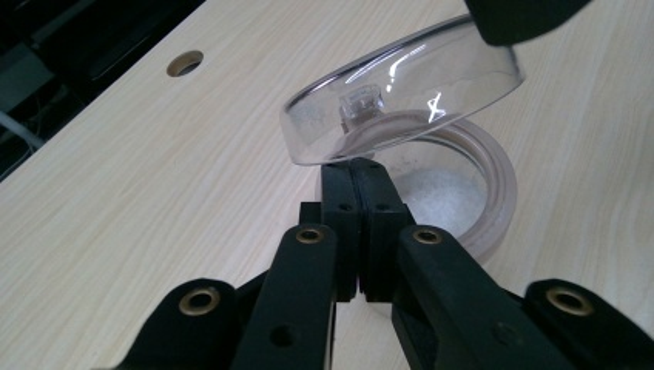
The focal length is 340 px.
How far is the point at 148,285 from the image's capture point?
9.76 inches

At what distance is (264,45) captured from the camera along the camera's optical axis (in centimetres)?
38.8

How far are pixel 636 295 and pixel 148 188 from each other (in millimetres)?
354

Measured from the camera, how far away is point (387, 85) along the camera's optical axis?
3.71 inches

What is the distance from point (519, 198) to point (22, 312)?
0.380 meters

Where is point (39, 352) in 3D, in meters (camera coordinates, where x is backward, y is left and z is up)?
(-0.239, 0.207, -0.120)

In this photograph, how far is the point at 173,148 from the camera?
12.87 inches

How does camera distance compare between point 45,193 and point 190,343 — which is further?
point 45,193

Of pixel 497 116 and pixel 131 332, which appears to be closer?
pixel 131 332

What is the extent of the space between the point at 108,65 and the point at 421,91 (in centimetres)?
110.1

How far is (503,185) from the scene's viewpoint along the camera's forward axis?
0.417ft

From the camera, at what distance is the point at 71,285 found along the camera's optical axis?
0.870 ft

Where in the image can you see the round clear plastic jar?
(454, 191)

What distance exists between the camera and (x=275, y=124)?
311 mm

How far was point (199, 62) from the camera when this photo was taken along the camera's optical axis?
43.0 cm

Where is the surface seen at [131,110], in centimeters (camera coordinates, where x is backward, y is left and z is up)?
(-38.2, 22.4, 8.6)

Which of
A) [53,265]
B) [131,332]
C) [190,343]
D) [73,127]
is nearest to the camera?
[190,343]

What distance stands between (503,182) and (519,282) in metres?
0.094
